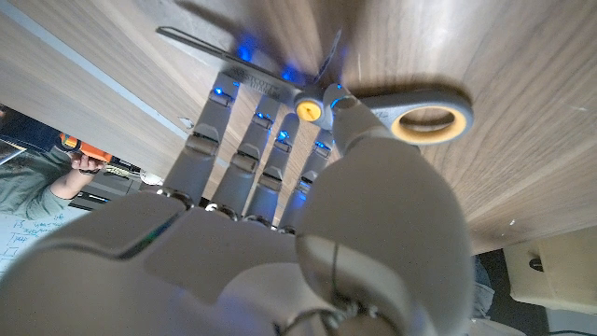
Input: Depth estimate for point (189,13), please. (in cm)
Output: 11.3 cm
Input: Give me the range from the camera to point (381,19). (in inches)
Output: 3.9 in
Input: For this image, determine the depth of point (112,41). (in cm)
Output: 14.2 cm
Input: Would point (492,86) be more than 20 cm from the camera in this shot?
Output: no
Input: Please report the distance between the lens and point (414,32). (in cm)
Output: 10.0 cm
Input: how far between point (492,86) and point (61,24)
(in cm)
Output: 27.3 cm
